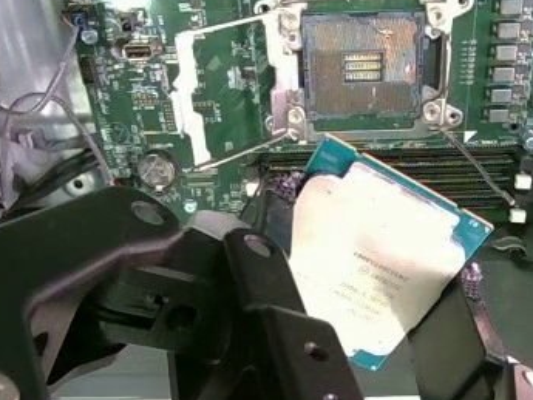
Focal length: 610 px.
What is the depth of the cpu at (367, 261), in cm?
15.1
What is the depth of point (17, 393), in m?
0.07
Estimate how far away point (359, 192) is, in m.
0.14
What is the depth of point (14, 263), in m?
0.08
